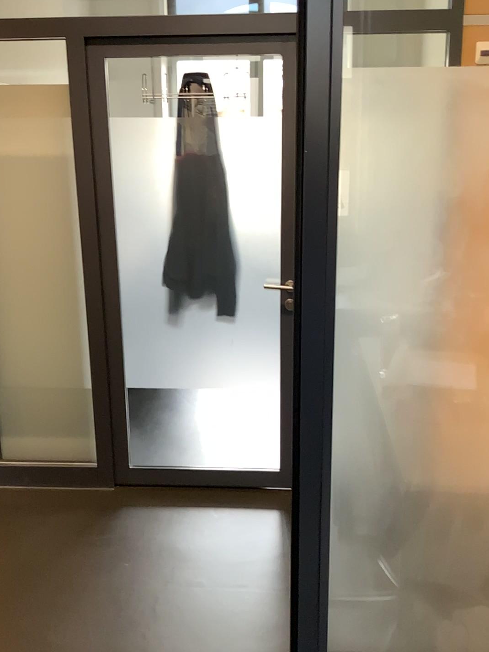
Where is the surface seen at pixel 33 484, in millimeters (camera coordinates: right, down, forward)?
(-1058, 795, 3632)

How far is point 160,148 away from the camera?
325 cm

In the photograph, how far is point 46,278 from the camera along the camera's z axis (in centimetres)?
350

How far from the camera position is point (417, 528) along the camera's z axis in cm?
155

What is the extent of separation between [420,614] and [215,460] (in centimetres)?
227

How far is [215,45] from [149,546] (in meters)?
2.11

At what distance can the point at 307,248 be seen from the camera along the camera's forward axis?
137cm

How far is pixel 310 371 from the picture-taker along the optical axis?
1.43 metres

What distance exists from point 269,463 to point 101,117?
1.80 metres

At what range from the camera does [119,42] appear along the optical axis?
3.13 metres

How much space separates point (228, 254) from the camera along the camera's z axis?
11.0ft

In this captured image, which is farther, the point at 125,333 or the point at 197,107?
the point at 125,333

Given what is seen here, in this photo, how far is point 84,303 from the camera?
3.45 metres

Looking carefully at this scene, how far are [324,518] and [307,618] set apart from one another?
23 centimetres

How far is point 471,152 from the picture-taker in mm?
1358

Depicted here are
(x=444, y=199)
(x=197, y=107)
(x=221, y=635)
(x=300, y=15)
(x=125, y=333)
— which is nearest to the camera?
(x=300, y=15)

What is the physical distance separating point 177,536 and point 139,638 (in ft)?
2.31

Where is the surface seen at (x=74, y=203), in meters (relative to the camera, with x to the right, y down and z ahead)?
(-0.78, -0.56, 3.37)

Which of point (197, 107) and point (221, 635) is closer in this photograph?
point (221, 635)

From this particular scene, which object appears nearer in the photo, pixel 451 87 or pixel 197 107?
pixel 451 87

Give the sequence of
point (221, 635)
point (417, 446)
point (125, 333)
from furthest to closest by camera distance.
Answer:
point (125, 333) → point (221, 635) → point (417, 446)

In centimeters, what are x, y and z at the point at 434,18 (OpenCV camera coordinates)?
(76, -123, 296)

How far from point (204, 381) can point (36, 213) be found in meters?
1.11
